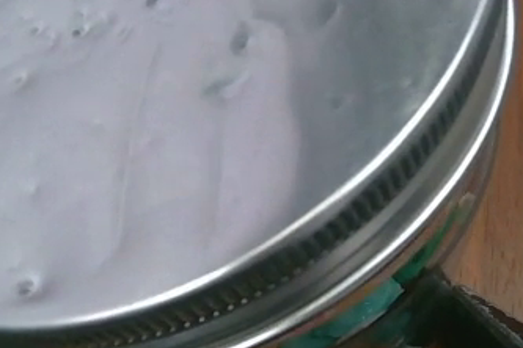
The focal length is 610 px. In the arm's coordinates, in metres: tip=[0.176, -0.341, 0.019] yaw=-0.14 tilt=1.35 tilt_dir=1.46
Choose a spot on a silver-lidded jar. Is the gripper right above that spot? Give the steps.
Silver-lidded jar: pixel (154, 132)
Going straight down, the gripper lands at: (265, 301)
Offset right in the image ≈ 0.006 m, ignoring height (the point only appears left of the landing spot because of the viewpoint)
Offset up in the image ≈ -0.014 m, ignoring height (the point only appears above the landing spot because of the viewpoint)
Image right, in the arm's axes = (cos(yaw), sin(yaw)) = (cos(-0.14), sin(-0.14)) = (0.990, -0.140)
Image up, in the arm's axes = (-sin(yaw), cos(yaw)) = (0.140, 0.990)
Move = offset right × image right + offset up × image up = 0.006 × (0.990, -0.140) + (-0.014) × (0.140, 0.990) = (0.004, -0.015) m
New position = tip + move = (0.176, -0.341) + (0.004, -0.015) = (0.180, -0.356) m
Distance to move = √(0.004² + (-0.015)²) = 0.016 m
Lined up (within 0.02 m)? 0.016 < 0.02, so yes
